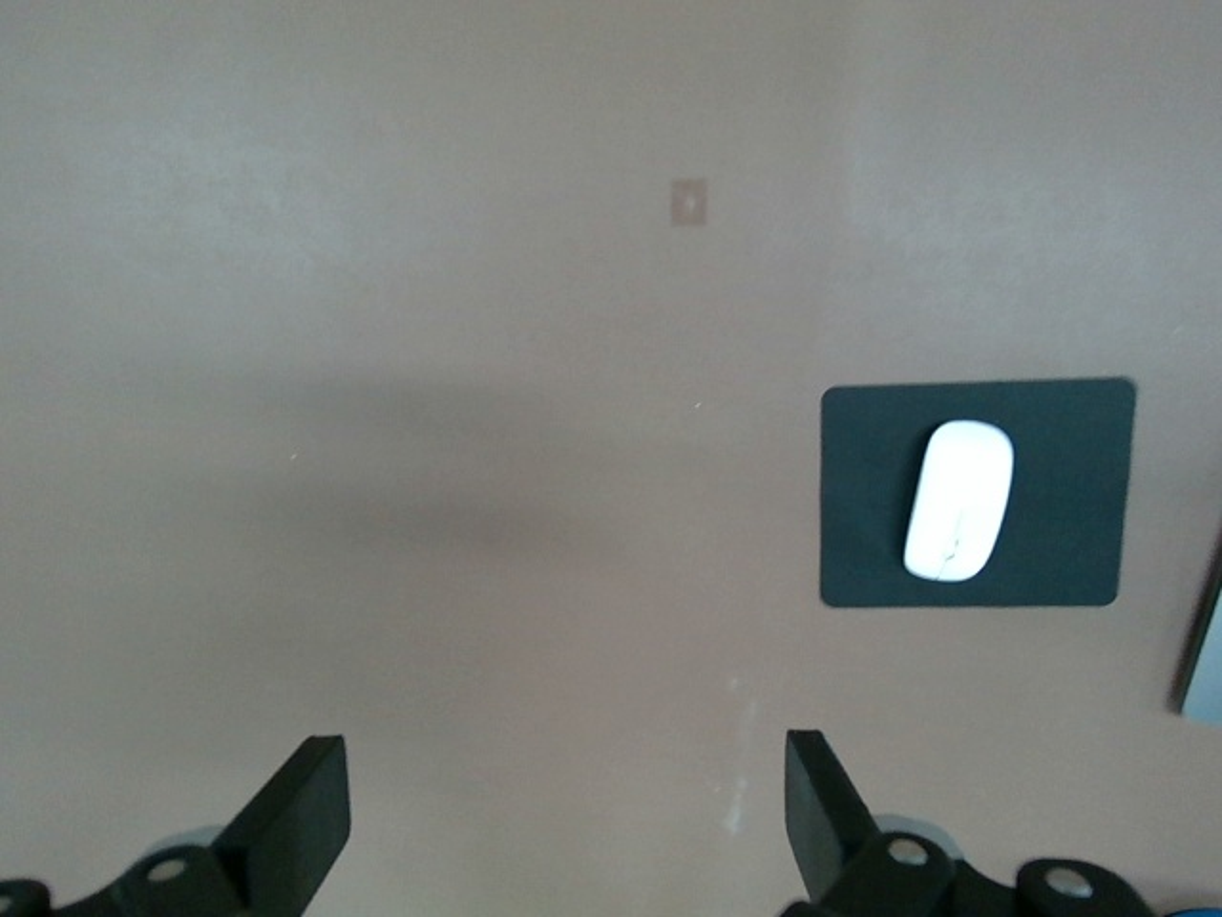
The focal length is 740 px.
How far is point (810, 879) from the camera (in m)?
0.13
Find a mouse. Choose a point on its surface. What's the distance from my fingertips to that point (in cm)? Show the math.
Where the fingertips would meet: at (570, 746), depth ≈ 16.4 cm
Mouse: at (965, 482), depth ≈ 49.2 cm
Forward = object depth − fingertip depth = 49.2 − 16.4 = 32.8 cm
Right of the fingertips ≈ 24.3 cm
Down from the fingertips ≈ -5.2 cm
Straight-line distance = √(forward² + right² + down²) = √(32.8² + 24.3² + (-5.2)²) = 41.2 cm
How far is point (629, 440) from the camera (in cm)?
53.3
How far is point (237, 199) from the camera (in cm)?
52.6
